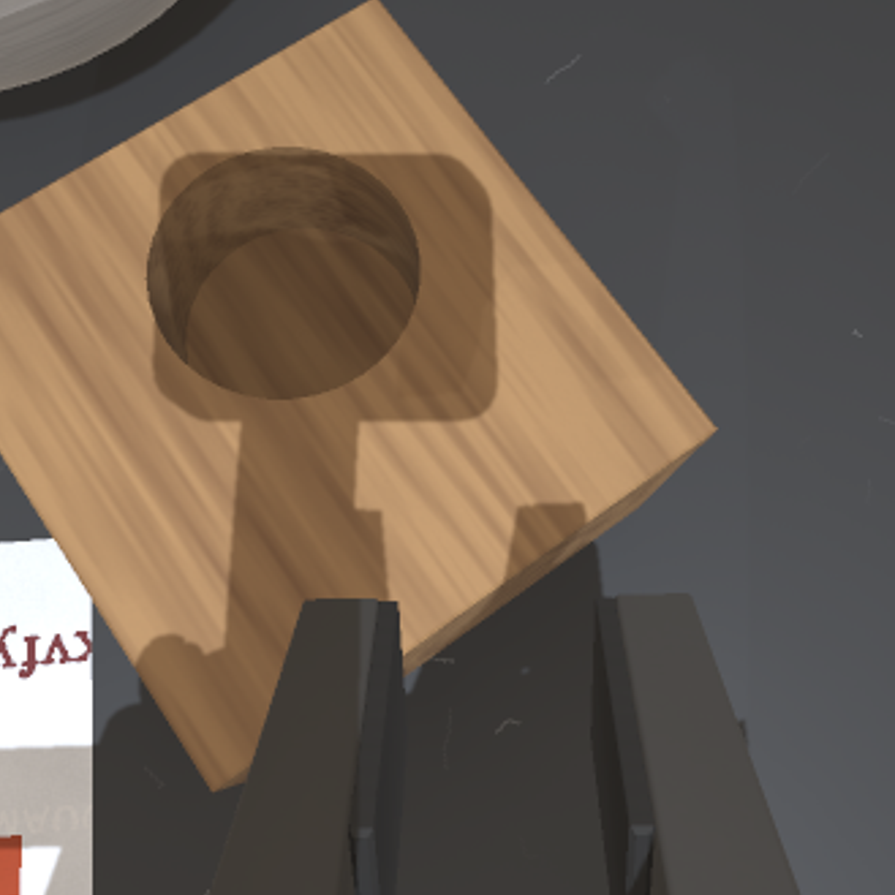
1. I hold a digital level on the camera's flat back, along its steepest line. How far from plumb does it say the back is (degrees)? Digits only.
76
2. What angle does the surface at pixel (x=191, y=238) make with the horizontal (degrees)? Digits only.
90
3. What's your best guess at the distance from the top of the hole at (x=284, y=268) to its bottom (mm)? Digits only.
29
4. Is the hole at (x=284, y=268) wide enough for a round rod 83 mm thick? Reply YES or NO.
NO.
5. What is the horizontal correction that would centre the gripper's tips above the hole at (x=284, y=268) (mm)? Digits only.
68
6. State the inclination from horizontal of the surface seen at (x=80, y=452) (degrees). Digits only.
0
